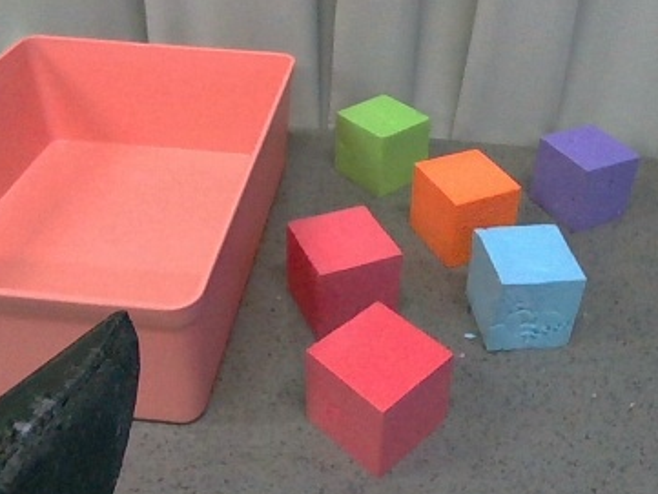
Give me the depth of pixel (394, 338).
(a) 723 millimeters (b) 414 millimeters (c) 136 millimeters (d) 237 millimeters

(b) 414 millimeters

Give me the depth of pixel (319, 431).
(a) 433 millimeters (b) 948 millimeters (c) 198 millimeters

(a) 433 millimeters

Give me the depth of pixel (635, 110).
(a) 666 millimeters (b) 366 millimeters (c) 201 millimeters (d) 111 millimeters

(a) 666 millimeters

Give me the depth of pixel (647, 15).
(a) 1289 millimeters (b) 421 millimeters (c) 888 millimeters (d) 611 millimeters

(d) 611 millimeters

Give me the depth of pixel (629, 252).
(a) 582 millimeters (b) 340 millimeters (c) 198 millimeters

(a) 582 millimeters

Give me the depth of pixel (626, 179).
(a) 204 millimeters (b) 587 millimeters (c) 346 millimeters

(b) 587 millimeters

